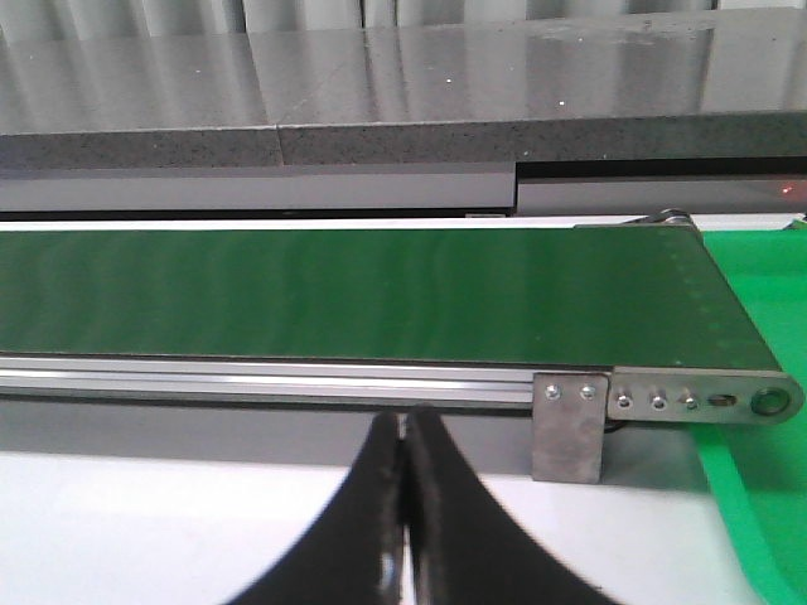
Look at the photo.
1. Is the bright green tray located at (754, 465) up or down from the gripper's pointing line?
In the end effector's frame, the vertical direction toward the bright green tray located at (754, 465) is down.
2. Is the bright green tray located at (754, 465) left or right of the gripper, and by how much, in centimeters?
For the bright green tray located at (754, 465): 17.7 centimeters right.
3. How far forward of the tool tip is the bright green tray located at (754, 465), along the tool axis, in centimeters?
16.2 centimeters ahead.
